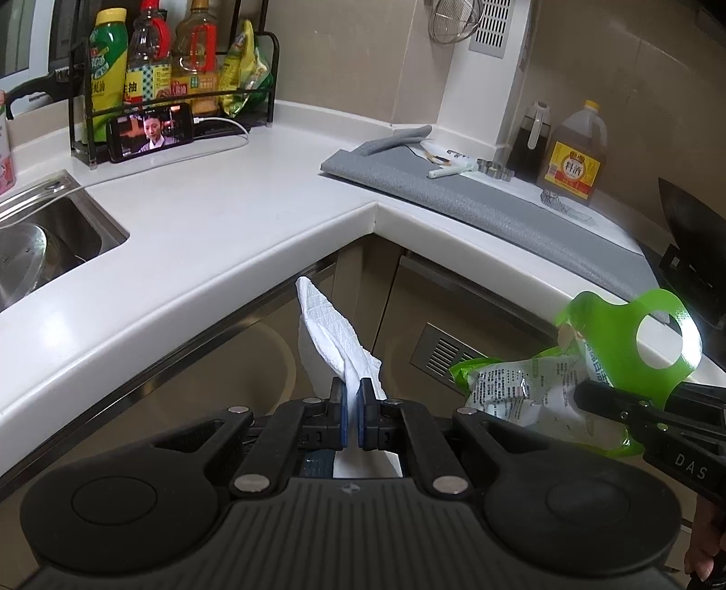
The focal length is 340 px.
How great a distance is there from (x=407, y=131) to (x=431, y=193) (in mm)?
268

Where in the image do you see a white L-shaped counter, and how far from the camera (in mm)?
(236,227), 289 mm

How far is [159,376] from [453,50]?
31.58 inches

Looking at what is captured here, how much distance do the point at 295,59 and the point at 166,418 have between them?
0.69 meters

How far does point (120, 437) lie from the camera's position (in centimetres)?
20.7

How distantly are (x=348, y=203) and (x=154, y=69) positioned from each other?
429 mm

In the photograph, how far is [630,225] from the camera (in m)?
0.62

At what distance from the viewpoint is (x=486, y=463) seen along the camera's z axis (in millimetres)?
67

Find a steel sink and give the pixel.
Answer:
(50, 245)

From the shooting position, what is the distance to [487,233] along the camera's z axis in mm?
367

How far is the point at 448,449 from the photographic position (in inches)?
2.83

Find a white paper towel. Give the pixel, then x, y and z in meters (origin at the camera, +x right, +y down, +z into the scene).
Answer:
[334, 338], at (-0.009, 0.017, 0.157)

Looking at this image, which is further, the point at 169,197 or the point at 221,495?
the point at 169,197

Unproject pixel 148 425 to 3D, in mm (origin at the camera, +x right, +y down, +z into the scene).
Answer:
(-173, 103, 232)

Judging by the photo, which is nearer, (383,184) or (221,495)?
(221,495)

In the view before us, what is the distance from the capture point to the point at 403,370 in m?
0.50

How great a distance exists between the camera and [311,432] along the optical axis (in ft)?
0.32

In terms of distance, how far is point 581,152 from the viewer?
558mm

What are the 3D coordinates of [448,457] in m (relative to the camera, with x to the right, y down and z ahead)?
(0.021, 0.035, 0.068)

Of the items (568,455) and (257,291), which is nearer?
(568,455)
